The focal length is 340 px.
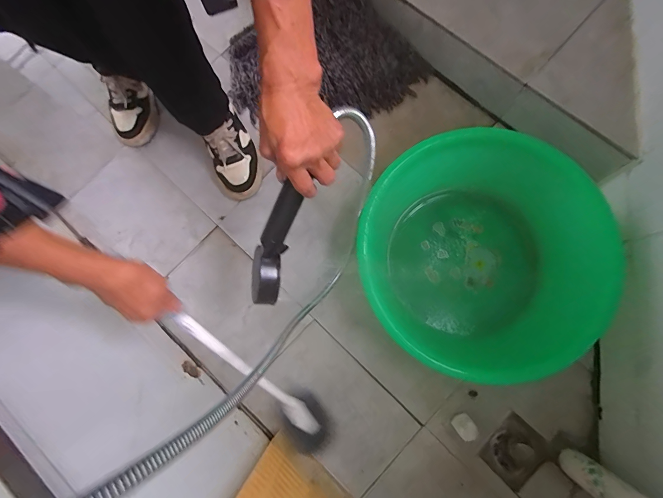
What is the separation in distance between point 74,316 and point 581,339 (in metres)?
0.863

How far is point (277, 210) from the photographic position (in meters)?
0.429

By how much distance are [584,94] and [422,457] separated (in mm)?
779

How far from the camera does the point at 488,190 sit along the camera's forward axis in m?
0.706

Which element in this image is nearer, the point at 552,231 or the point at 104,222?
the point at 552,231

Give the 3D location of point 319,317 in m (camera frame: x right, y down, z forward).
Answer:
(-0.025, 0.143, 0.720)

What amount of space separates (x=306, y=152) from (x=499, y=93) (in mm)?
610

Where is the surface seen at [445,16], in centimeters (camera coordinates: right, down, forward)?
(23.8, -48.3, 71.3)

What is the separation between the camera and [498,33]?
693mm

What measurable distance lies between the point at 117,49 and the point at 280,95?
1.286 ft

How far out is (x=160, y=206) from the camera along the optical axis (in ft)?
2.517

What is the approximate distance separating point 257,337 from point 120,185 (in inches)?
18.32

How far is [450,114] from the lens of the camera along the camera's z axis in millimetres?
790

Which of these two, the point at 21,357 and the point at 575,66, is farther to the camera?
the point at 575,66

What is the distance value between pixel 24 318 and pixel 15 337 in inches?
1.77

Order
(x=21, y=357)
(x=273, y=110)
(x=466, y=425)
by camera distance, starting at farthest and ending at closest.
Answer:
(x=466, y=425), (x=21, y=357), (x=273, y=110)

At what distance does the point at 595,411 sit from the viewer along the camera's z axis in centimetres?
67.9

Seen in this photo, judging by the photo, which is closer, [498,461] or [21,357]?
[21,357]

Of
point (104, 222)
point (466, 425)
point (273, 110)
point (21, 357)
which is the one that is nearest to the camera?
point (273, 110)

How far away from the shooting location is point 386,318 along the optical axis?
0.581 metres

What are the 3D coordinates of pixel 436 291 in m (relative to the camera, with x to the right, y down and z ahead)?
(0.226, 0.092, 0.736)

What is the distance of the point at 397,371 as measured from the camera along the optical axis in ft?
2.319

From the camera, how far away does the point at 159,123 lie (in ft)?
2.692
